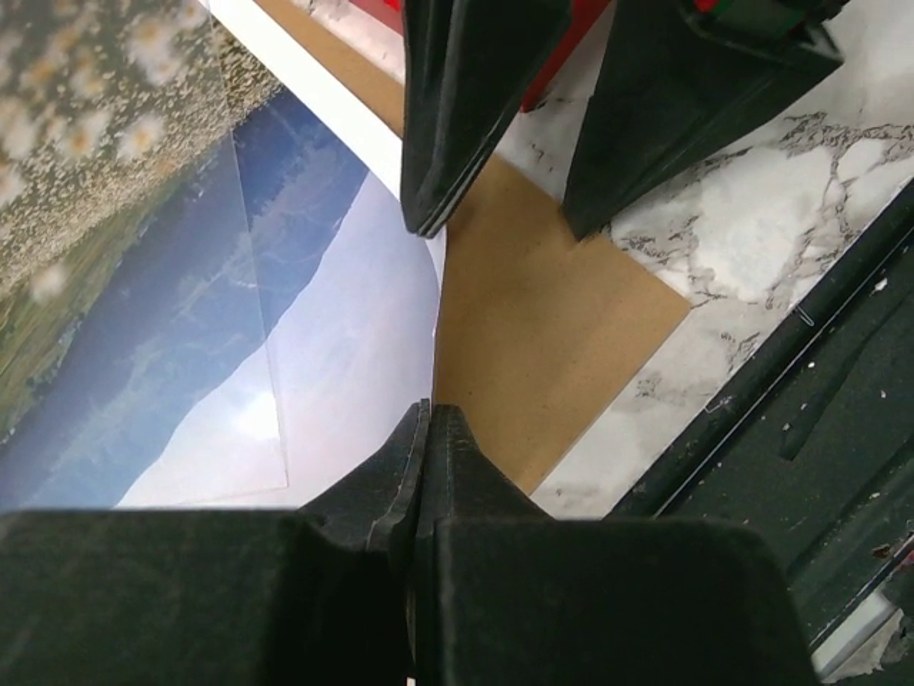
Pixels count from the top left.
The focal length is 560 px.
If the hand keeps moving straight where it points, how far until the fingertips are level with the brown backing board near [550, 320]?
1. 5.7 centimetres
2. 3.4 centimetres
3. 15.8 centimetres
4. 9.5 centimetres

1

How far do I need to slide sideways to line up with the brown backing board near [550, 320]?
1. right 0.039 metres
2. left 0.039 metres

1

